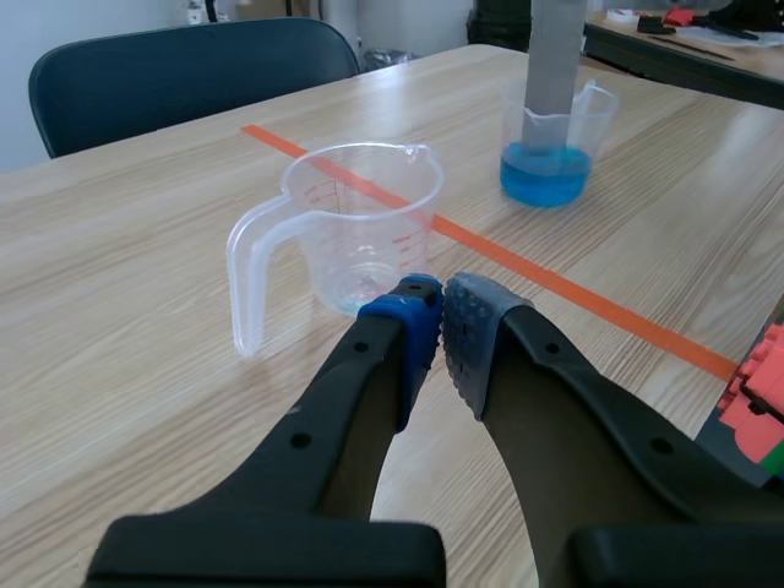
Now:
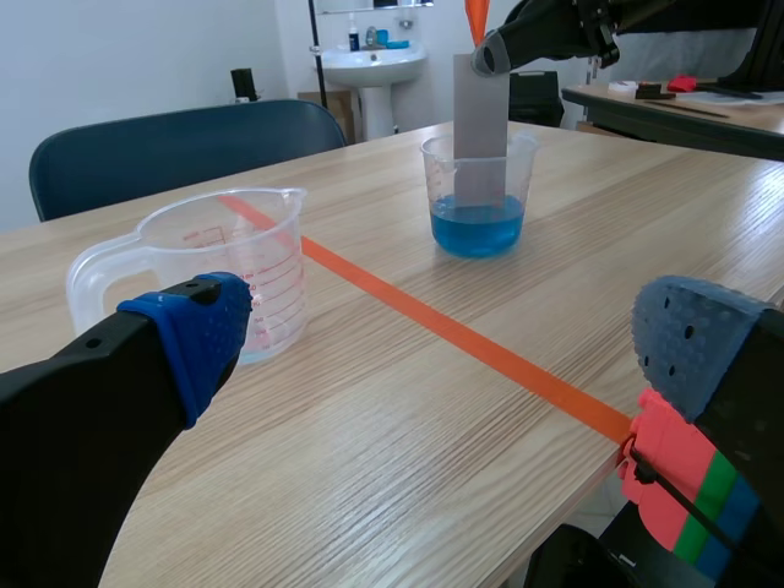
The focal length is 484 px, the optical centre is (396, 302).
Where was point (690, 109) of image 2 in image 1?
[692, 48]
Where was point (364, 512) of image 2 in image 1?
hidden
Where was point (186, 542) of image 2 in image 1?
[403, 481]
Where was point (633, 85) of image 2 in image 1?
[631, 15]
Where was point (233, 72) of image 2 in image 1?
out of view
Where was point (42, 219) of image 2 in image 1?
[51, 154]
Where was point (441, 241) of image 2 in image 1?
[509, 189]
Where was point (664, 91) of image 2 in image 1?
[664, 24]
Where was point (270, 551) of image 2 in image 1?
[480, 484]
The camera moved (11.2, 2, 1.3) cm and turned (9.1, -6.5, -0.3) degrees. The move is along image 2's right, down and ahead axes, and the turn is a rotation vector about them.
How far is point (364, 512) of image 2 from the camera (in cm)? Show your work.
Match in image 1: hidden, so can't triangulate
Depth by eye ≈ 20.2 cm
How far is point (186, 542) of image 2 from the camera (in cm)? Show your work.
Match in image 1: (403, 481)
Lens distortion: small
Corrected for the turn = (403, 481) rotated by (-9.1, 6.5, 0.3) degrees = (460, 577)
Disparity in x = 460 - 186 = 274 px
Pixels from centre = 460 - 396 = 64 px
Depth = (focal length * move right - pixels from centre * move ahead) / disparity = (484 * 11.2 - 64 * 1.3) / 274 = (5420.8 - 83.2) / 274 = 5337.6 / 274 = 19.5 cm
